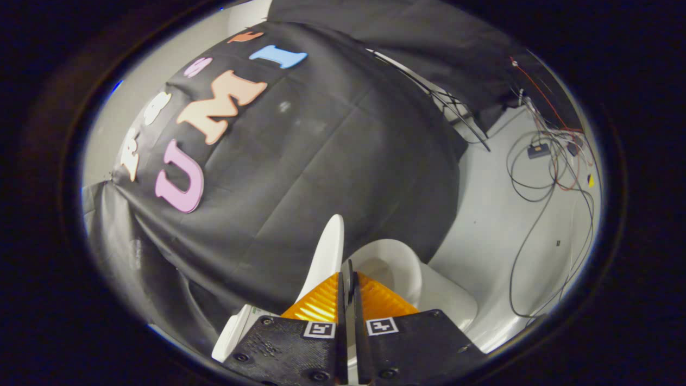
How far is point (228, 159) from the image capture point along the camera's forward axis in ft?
1.659

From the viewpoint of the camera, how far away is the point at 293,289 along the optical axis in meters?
0.525

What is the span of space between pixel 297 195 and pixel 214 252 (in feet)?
1.478

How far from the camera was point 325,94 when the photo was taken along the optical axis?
0.544 m

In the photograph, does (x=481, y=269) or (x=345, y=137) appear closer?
(x=481, y=269)

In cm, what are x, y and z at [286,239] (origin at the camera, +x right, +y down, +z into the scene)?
(-18.3, 17.0, 52.6)

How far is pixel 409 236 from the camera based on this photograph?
1.878ft

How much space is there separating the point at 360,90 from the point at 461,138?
27.98 inches

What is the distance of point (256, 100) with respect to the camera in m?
0.502

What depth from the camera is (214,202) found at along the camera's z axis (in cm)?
51.1

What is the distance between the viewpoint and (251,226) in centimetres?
51.1

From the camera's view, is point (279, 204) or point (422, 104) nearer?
point (279, 204)

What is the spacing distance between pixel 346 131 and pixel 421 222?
1.492 ft

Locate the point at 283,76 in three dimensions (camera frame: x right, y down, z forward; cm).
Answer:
(-24.1, -53.5, 51.3)

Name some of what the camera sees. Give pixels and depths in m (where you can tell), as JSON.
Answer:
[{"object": "open toilet bowl", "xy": [400, 271]}, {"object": "white toilet lid", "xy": [327, 257]}, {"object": "grey floor", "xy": [484, 224], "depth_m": 0.423}]

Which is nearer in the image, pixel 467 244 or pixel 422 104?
pixel 467 244

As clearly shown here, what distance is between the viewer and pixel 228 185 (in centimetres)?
51.1

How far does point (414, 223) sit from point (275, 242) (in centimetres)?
48.4
